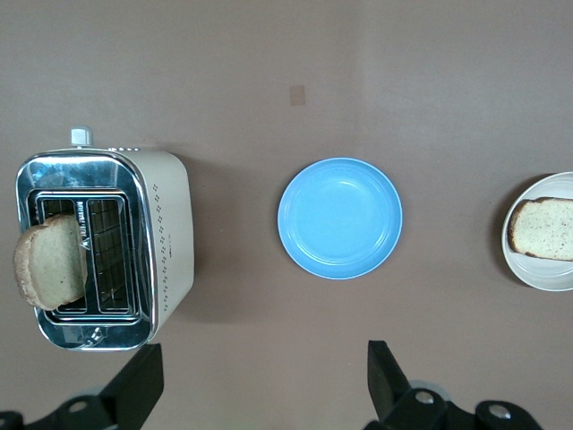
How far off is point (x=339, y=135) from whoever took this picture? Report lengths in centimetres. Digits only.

55.0

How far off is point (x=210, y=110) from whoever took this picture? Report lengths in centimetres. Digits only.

54.5

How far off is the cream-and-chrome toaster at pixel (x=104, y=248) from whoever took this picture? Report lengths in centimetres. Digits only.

42.1

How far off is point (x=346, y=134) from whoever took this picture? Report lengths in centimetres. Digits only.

54.9

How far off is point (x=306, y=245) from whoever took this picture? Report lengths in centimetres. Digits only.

57.8

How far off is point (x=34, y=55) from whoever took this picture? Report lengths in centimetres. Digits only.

53.2

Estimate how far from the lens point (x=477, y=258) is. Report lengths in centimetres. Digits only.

58.6

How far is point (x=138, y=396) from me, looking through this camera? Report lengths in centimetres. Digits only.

12.5

